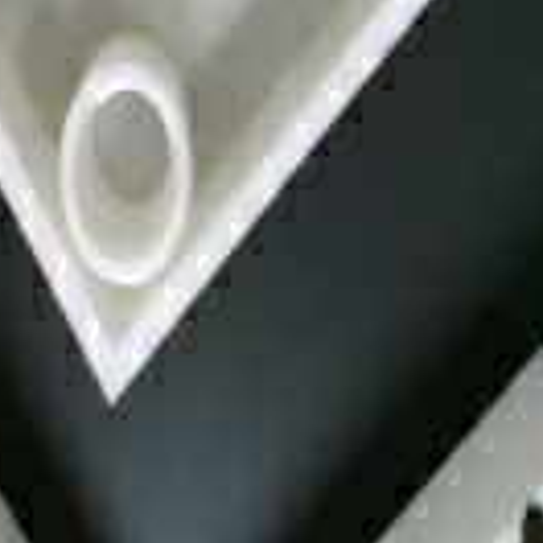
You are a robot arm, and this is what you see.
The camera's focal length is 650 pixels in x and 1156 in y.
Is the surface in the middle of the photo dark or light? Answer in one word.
Dark
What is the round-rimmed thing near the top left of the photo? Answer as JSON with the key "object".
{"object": "white hollow cylinder"}
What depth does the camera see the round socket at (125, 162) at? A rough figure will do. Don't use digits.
one hundred eighty millimetres
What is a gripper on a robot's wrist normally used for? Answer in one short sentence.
It is used to grasp and hold objects.
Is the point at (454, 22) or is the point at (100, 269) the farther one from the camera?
the point at (454, 22)
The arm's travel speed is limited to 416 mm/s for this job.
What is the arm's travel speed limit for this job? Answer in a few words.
416 mm/s
